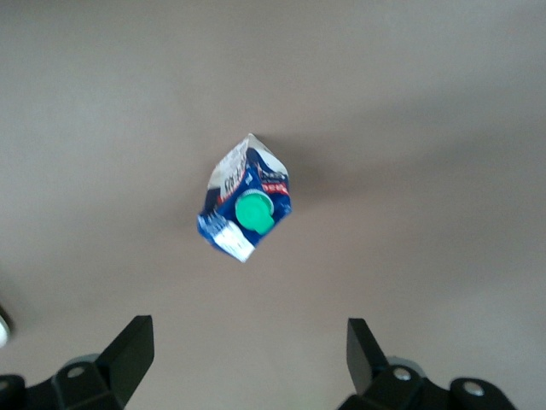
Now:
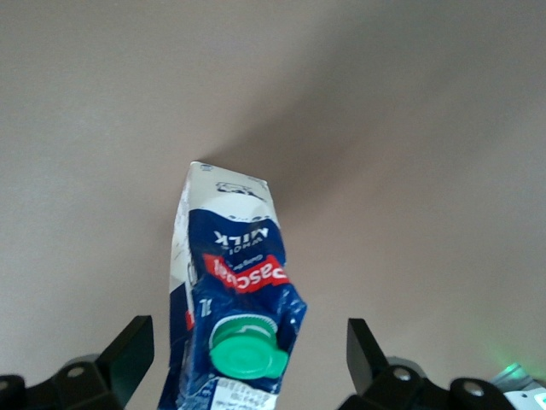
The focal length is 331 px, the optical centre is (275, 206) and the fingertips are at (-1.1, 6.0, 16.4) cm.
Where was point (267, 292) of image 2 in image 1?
[276, 195]
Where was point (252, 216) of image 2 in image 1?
[278, 170]
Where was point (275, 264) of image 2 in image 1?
[284, 186]
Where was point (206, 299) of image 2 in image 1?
[251, 175]
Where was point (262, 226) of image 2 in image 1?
[282, 175]
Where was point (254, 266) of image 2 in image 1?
[273, 183]
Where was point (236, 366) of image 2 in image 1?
[245, 215]
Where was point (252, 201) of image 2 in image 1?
[280, 164]
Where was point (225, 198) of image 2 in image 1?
[268, 154]
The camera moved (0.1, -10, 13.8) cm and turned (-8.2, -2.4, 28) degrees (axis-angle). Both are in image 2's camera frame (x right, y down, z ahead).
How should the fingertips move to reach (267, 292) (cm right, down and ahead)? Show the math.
Same point in image 1: (276, 195)
Lens distortion: small
Without the rotation = (276, 195) rotated by (8.2, 2.4, -28) degrees = (273, 146)
Shift in y = 146 - 292 = -146 px
Pixels from centre = 146 - 206 = -60 px
Depth = (focal length * move down - pixels from centre * move ahead) / shift = (331 * (-10) - (-60) * 13.8) / (-146) = (-3310 - (-828)) / (-146) = -2482 / (-146) = 17.0 cm
Right of the camera = (x - centre x) * depth / focal length = (267 - 275) * 17.0 / 331 = -0.4 cm
Down from the camera = (y - centre y) * depth / focal length = (292 - 206) * 17.0 / 331 = 4.4 cm
From the fingertips = (right, down, depth) - fingertips = (-0.4, 4.4, 17.0) - (-1.1, 6.0, 16.4) = (0.7, -1.6, 0.6) cm
Would the fingertips close on that exact spot? maybe
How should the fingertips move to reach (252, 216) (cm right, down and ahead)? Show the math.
Same point in image 1: (278, 170)
Lens distortion: small
Without the rotation = (278, 170) rotated by (8.2, 2.4, -28) degrees = (262, 122)
Shift in y = 122 - 216 = -94 px
Pixels from centre = 122 - 206 = -84 px
Depth = (focal length * move down - pixels from centre * move ahead) / shift = (331 * (-10) - (-84) * 13.8) / (-94) = (-3310 - (-1159.2)) / (-94) = -2150.8 / (-94) = 22.9 cm
Right of the camera = (x - centre x) * depth / focal length = (252 - 275) * 22.9 / 331 = -1.6 cm
Down from the camera = (y - centre y) * depth / focal length = (216 - 206) * 22.9 / 331 = 0.7 cm
From the fingertips = (right, down, depth) - fingertips = (-1.6, 0.7, 22.9) - (-1.1, 6.0, 16.4) = (-0.5, -5.3, 6.5) cm
Would the fingertips close on that exact spot? no
